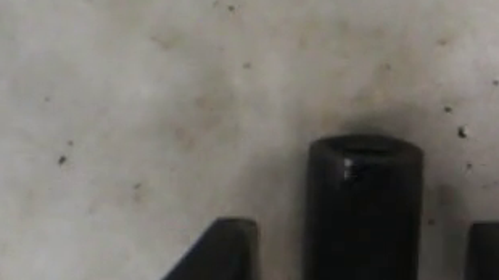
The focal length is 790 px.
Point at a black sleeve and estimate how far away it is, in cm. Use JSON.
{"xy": [361, 259], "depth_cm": 12.0}
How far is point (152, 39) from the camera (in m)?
0.135
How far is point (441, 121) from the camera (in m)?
0.132
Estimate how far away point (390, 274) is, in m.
0.121
